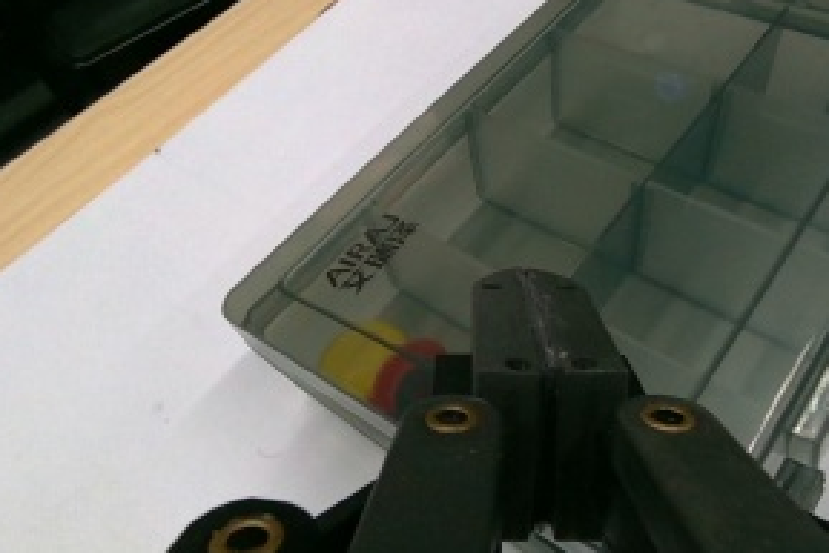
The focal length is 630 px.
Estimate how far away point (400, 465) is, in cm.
6.7
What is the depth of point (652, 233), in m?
0.187
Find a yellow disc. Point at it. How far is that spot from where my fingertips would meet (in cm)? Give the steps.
Where the fingertips would meet: at (534, 365), depth ≈ 11.4 cm
Yellow disc: at (354, 359), depth ≈ 15.5 cm
Ahead = object depth - fingertip depth = 15.5 - 11.4 = 4.1 cm
Right of the fingertips ≈ -4.1 cm
Down from the fingertips ≈ 0.1 cm
Distance = sqrt(ahead^2 + right^2 + down^2) = sqrt(4.1^2 + (-4.1)^2 + 0.1^2) = 5.8 cm
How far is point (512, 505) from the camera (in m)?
0.085
